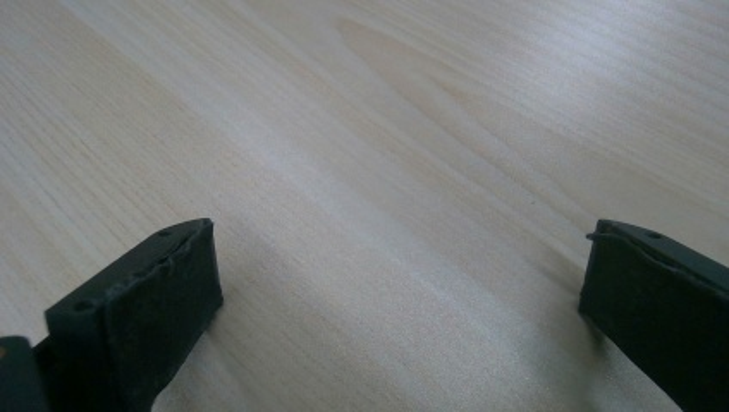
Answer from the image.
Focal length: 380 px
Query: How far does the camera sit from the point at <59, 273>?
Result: 10.7 cm
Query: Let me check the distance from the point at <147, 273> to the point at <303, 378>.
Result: 5.1 cm
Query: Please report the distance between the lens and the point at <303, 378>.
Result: 9.5 cm
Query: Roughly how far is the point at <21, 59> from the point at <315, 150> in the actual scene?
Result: 12.5 cm
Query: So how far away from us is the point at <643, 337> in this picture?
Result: 6.9 cm
